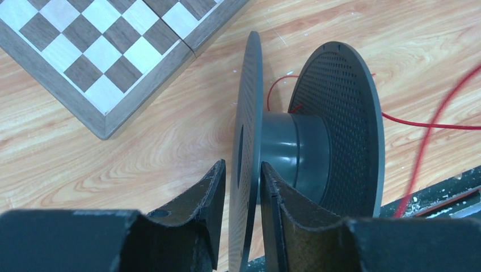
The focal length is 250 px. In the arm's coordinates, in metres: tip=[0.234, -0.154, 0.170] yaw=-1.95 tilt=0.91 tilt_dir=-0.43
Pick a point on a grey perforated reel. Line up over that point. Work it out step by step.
Grey perforated reel: pixel (319, 143)
Where the gripper would land: (242, 166)
Offset right in the image: about 0.061 m
Offset up in the image: about 0.016 m
Image right, in the arm's axes = (cos(yaw), sin(yaw)) = (cos(-1.95), sin(-1.95)) = (-0.370, -0.929)
Image up, in the arm's axes = (-sin(yaw), cos(yaw)) = (0.929, -0.370)
Move = offset right * image right + offset up * image up = 0.061 * (-0.370, -0.929) + 0.016 * (0.929, -0.370) = (-0.008, -0.063) m
New position = tip + move = (0.234, -0.154) + (-0.008, -0.063) = (0.226, -0.217) m
Distance to move = sqrt((-0.008)^2 + (-0.063)^2) = 0.064 m
Lined up already (within 0.02 m)? 0.064 >= 0.02, so no
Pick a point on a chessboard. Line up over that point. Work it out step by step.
Chessboard: pixel (104, 50)
Where the gripper would land: (242, 166)
Offset right in the image: about -0.146 m
Offset up in the image: about 0.112 m
Image right, in the arm's axes = (cos(yaw), sin(yaw)) = (cos(-1.95), sin(-1.95)) = (-0.370, -0.929)
Image up, in the arm's axes = (-sin(yaw), cos(yaw)) = (0.929, -0.370)
Move = offset right * image right + offset up * image up = -0.146 * (-0.370, -0.929) + 0.112 * (0.929, -0.370) = (0.158, 0.094) m
New position = tip + move = (0.234, -0.154) + (0.158, 0.094) = (0.392, -0.060) m
Distance to move = sqrt(0.158^2 + 0.094^2) = 0.184 m
Lined up already (within 0.02 m)? 0.184 >= 0.02, so no
